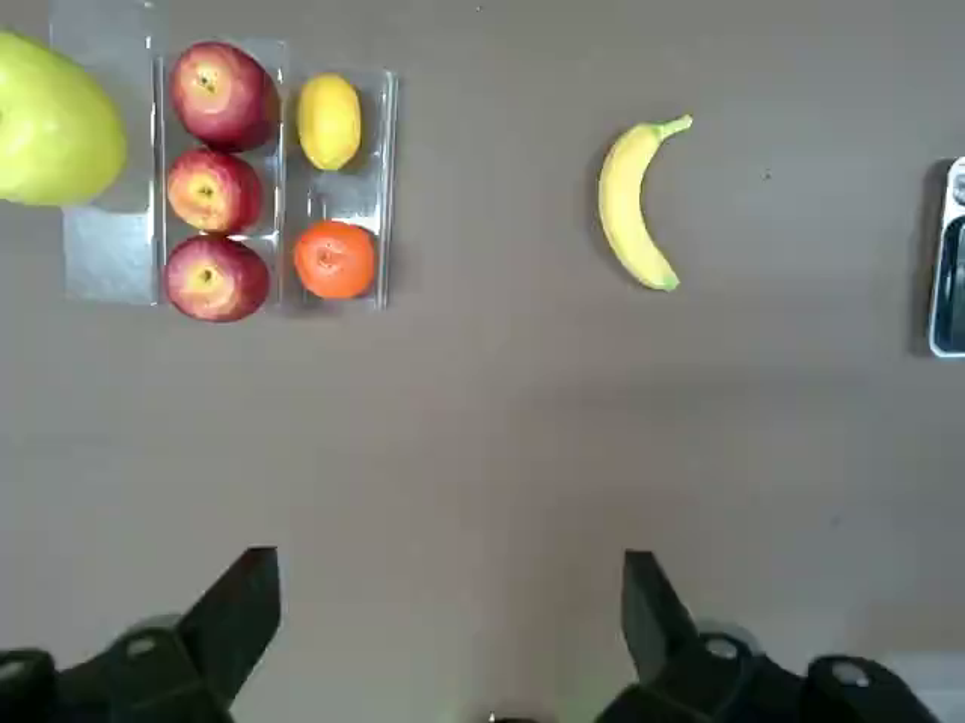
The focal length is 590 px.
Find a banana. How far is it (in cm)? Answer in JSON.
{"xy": [632, 202], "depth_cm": 57.7}
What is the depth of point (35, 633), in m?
0.71
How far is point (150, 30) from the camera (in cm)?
46.0
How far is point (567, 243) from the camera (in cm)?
61.4
